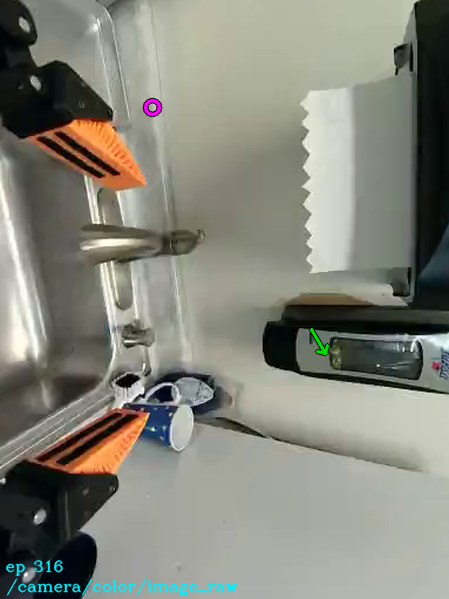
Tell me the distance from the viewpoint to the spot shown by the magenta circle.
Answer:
It's about 22.7 inches away.
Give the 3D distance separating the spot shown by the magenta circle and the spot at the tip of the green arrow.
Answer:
Looks like 23.6 inches.
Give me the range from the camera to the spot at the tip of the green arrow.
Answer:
Depth: 18.7 inches.
